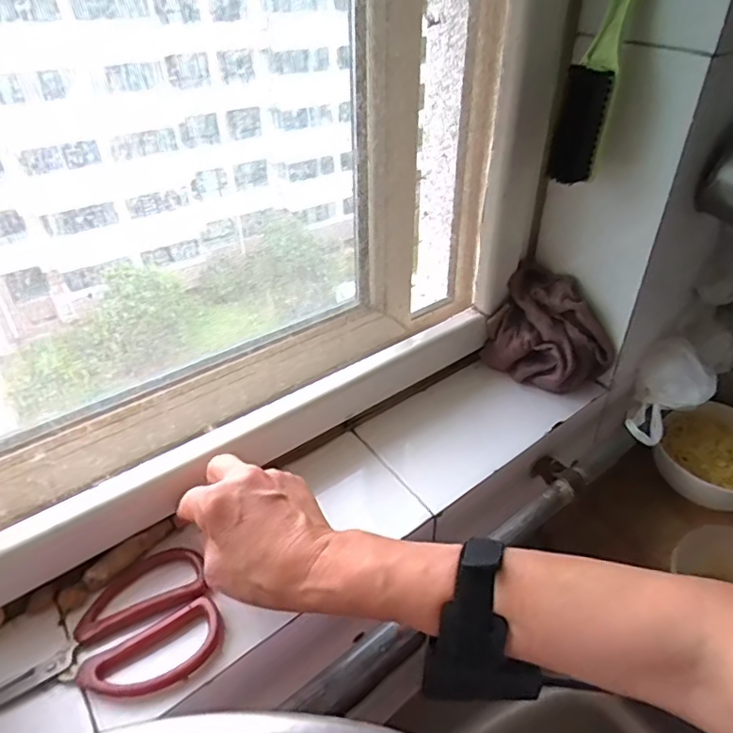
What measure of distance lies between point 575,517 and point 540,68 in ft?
1.578

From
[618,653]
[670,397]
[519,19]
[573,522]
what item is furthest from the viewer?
[573,522]

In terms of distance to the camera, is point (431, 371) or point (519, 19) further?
point (431, 371)

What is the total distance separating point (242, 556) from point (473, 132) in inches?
16.62

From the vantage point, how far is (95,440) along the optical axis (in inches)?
15.53

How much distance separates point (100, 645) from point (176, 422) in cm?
14.6

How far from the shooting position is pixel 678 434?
2.082 ft

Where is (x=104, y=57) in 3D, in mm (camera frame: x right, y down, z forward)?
(-192, -229, 403)

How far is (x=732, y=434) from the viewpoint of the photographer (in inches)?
24.94

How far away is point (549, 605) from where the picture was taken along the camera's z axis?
0.960 feet

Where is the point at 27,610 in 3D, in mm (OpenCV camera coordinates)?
(-228, 163, 416)

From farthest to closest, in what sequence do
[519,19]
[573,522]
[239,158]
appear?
[573,522], [239,158], [519,19]

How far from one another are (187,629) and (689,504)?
519 mm

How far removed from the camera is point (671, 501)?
0.606 m

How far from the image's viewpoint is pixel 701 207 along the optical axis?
0.456 metres

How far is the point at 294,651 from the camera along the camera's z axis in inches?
18.07

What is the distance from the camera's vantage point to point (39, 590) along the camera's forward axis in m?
0.424

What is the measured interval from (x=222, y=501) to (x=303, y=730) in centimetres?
19.0

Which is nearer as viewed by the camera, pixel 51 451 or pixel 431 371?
pixel 51 451

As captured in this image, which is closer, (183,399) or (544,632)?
(544,632)

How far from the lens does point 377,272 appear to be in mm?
544

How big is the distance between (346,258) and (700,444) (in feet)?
1.490

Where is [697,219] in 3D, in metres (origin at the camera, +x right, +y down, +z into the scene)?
(0.311, -0.138, 0.474)
